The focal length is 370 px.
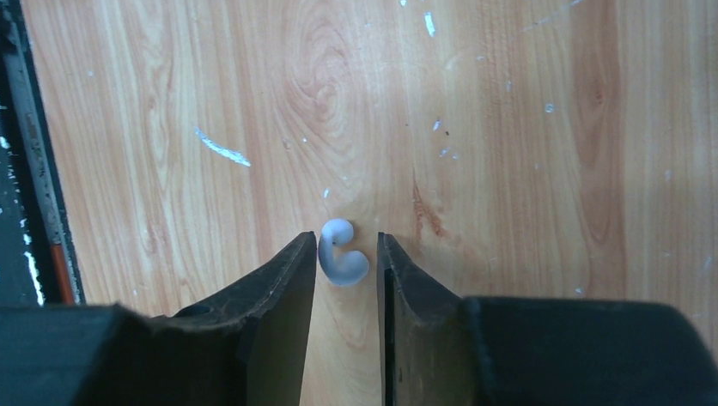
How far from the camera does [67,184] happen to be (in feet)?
0.672

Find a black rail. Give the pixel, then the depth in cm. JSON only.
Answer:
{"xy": [16, 166], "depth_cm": 21.8}

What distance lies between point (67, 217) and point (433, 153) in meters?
0.225

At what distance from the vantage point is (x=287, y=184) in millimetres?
166

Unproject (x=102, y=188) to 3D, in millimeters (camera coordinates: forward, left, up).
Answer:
(198, 140, 8)

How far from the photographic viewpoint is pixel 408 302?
3.10 inches

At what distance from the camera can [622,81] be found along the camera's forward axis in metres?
0.125

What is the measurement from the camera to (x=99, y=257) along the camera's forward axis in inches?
8.15

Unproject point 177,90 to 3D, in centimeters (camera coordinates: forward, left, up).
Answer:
(17.5, 8.7, 5.4)

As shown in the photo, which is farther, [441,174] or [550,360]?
[441,174]

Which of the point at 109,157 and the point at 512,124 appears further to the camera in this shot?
the point at 109,157

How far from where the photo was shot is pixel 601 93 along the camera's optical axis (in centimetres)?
12.7

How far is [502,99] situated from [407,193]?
0.165 feet

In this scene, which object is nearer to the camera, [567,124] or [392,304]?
[392,304]

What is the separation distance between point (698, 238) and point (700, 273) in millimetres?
13

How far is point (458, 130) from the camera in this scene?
0.142 meters

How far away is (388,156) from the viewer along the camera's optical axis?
0.152 metres
